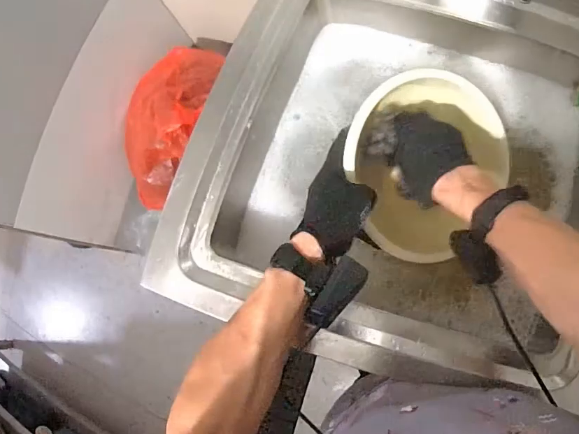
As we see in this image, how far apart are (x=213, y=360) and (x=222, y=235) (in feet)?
0.739

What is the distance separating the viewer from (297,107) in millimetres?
653

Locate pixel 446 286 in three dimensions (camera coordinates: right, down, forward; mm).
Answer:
(215, 97, 563)

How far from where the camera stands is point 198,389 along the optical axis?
0.355 meters

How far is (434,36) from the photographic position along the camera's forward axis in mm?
618

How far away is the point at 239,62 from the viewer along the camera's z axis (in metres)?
0.571

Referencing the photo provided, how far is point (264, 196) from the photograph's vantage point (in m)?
0.645

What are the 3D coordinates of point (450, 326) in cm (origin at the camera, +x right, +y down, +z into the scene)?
(21.8, 15.2, 55.1)

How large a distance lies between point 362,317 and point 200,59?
33.22 inches

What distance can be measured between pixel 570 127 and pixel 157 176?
0.841 meters

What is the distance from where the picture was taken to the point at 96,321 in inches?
67.49

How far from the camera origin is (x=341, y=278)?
1.345ft

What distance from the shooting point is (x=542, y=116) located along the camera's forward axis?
56.4cm

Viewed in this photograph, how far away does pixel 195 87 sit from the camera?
0.953 m

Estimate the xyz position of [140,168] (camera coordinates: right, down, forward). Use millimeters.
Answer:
(-365, -115, 996)
